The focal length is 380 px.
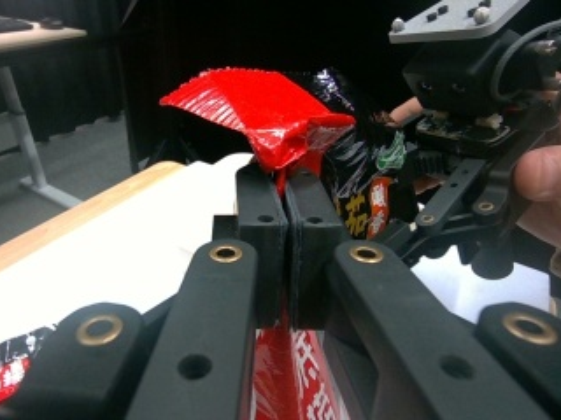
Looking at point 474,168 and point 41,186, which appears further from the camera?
point 41,186

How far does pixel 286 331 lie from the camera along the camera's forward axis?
0.10m

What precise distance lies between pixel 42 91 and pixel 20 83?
12.8cm

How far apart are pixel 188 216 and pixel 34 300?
20.5 centimetres

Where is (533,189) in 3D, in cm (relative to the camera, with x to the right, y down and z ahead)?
(10.9, -0.9, 17.3)

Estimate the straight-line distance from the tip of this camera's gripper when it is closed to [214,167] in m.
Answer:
0.53

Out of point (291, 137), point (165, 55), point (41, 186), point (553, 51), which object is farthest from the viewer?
point (41, 186)

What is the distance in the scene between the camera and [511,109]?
0.19m

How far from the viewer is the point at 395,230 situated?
16.7 cm

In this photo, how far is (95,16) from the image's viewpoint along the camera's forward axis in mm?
2096

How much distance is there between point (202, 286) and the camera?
0.214 feet

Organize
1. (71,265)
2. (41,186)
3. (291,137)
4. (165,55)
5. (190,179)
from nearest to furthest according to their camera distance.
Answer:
(291,137)
(71,265)
(190,179)
(165,55)
(41,186)

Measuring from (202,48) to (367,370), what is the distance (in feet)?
4.37

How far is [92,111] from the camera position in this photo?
92.11 inches

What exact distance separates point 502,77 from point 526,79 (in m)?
0.01

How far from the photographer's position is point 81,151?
210.2 centimetres

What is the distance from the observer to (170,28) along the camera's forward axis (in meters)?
1.21

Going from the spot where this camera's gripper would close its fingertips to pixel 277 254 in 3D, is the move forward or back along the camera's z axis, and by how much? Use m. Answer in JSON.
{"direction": "back", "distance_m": 0.024}

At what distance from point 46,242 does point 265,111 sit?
0.46 meters

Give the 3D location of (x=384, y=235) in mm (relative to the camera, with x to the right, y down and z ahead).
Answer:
(44, 11, 168)

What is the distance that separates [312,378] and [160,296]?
1.011 feet

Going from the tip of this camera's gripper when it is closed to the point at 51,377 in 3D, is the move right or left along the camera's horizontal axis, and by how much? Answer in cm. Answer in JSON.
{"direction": "left", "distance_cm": 2.5}

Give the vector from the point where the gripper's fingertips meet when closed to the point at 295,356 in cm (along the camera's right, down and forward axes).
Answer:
(0.8, 4.3, -0.8)

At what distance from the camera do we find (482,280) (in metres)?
0.43

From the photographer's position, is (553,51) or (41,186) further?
(41,186)

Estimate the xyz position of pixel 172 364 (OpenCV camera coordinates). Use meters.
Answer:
(-0.014, 0.020, 0.049)

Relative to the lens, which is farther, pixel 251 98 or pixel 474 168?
pixel 474 168
